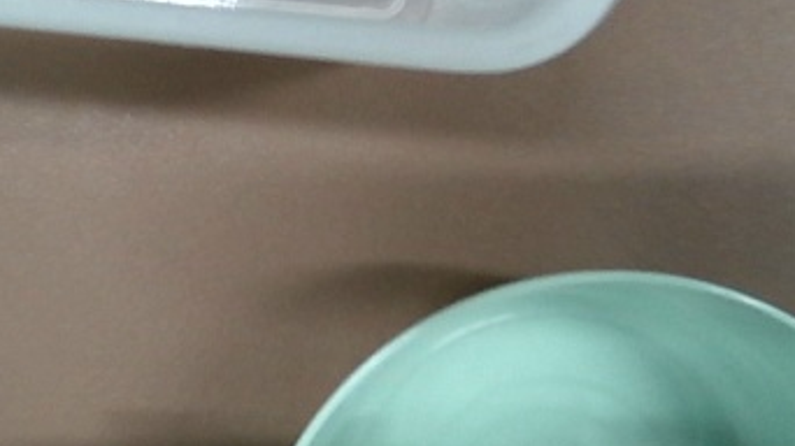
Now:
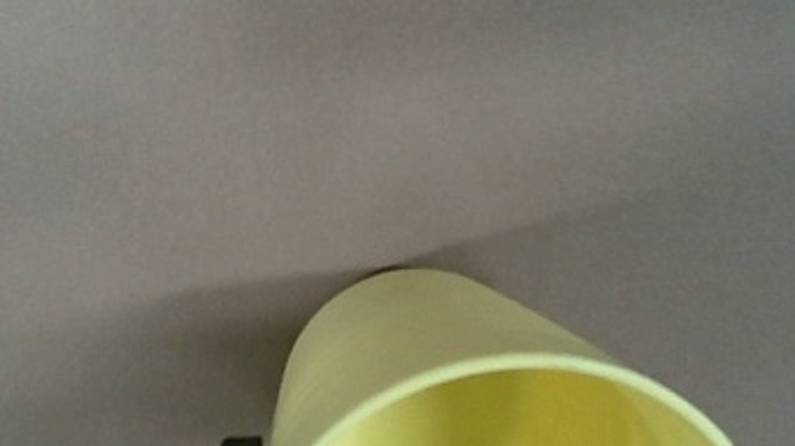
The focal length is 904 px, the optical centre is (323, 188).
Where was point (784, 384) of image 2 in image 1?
out of view
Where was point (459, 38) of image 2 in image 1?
out of view
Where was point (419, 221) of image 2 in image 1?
out of view
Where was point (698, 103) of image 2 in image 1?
out of view
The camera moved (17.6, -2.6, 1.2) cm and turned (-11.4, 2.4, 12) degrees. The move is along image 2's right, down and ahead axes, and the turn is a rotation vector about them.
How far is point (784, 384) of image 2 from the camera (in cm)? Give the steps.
Match in image 1: out of view, so can't triangulate
Depth ≈ 21.3 cm
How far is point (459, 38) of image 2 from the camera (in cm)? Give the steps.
Match in image 1: out of view, so can't triangulate
Depth ≈ 18.6 cm
